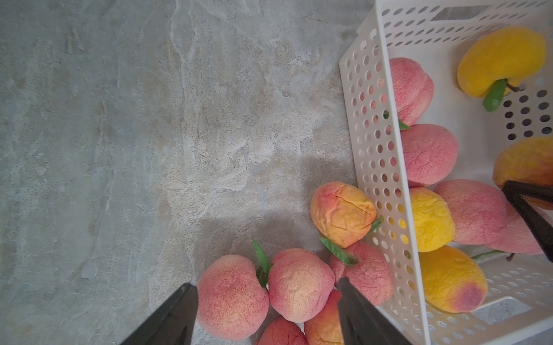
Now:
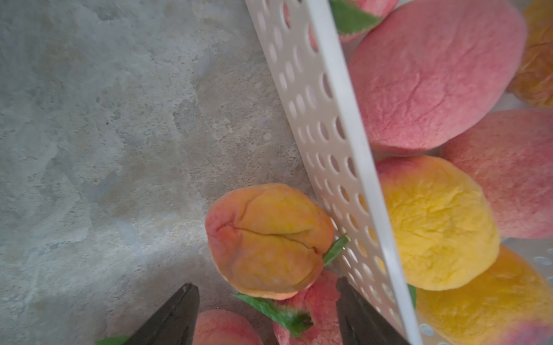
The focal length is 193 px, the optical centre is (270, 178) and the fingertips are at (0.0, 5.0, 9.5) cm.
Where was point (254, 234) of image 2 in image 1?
[344, 200]
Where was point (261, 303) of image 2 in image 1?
[333, 244]
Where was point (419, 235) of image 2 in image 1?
[420, 215]
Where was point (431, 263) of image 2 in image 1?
[424, 230]
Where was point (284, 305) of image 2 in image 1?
[344, 249]
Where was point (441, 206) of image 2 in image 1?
[429, 204]
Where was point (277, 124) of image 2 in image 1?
[346, 160]
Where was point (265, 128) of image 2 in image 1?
[340, 160]
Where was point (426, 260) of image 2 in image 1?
[422, 228]
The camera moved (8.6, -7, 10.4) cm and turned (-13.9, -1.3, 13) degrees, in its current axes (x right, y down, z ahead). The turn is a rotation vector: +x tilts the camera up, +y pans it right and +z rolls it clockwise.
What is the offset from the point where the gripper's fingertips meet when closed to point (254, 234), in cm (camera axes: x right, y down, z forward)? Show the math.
Match in image 1: (344, 200)
Lens distortion: small
Without the rotation = (344, 200) rotated by (13.9, 1.3, -13) degrees = (348, 135)
Parallax in y = 135 - 234 = -99 px
Pixels from centre = 135 - 178 = -43 px
Depth = (focal length * move down - pixels from centre * move ahead) / parallax = (193 * (-7) - (-43) * 10.4) / (-99) = (-1351 - (-447.2)) / (-99) = -903.8 / (-99) = 9.1 cm
Right of the camera ~ -0.7 cm
Down from the camera ~ 2.5 cm
Offset = (right, down, depth) - fingertips = (-0.7, 2.5, 9.1) - (0.0, 5.0, 9.5) = (-0.7, -2.5, -0.4) cm
Between the fingers? no
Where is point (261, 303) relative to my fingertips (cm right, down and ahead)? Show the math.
Match in image 1: (333, 244)
Lens distortion: small
Without the rotation = (333, 244) rotated by (13.9, 1.3, -13) degrees = (343, 180)
Parallax in y = 180 - 303 = -123 px
Pixels from centre = 180 - 178 = 2 px
Depth = (focal length * move down - pixels from centre * move ahead) / parallax = (193 * (-7) - 2 * 10.4) / (-123) = (-1351 - 20.8) / (-123) = -1371.8 / (-123) = 11.2 cm
Right of the camera ~ -0.5 cm
Down from the camera ~ 6.8 cm
Offset = (right, down, depth) - fingertips = (-0.5, 6.8, 11.2) - (0.0, 5.0, 9.5) = (-0.5, 1.8, 1.7) cm
Between the fingers? no
